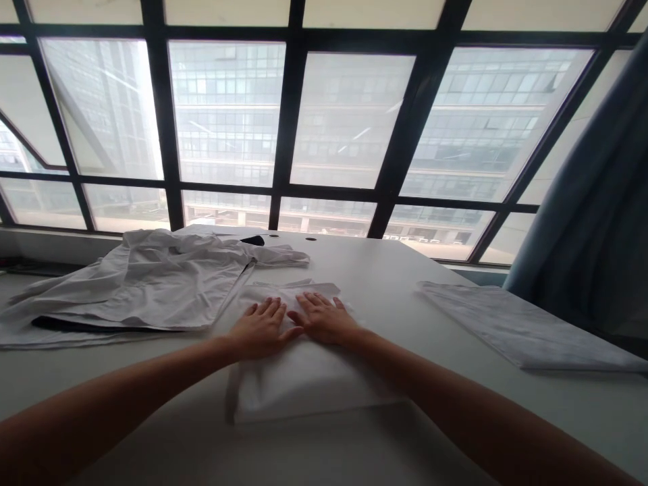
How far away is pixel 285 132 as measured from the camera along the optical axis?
55.48 inches

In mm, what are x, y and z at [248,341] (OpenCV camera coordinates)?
(-107, 189, 292)

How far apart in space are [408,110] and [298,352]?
1904 mm

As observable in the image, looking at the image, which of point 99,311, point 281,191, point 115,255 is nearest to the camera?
point 99,311

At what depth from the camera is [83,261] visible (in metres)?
1.514

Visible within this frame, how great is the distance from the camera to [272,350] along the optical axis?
1.028 ft

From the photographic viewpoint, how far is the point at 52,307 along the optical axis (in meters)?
0.315

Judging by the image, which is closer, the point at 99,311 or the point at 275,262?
the point at 99,311

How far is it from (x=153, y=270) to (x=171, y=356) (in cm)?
43.3

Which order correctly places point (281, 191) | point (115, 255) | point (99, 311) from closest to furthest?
point (99, 311) < point (115, 255) < point (281, 191)

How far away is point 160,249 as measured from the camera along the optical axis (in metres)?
0.621

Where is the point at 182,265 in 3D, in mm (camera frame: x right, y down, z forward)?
(-418, 89, 567)

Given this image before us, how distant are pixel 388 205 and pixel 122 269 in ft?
5.639

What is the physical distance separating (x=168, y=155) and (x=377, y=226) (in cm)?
172.8

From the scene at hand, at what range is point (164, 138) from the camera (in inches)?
50.38

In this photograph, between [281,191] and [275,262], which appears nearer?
[275,262]

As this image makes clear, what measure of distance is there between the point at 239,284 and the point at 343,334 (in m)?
0.330

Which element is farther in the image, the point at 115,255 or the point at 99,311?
the point at 115,255

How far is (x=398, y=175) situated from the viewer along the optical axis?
67.50 inches

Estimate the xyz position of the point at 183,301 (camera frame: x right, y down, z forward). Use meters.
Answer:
(-0.306, 0.173, 0.418)

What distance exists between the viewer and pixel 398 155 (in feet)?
5.369

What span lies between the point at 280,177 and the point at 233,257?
1118mm

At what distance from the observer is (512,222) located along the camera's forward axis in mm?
3852
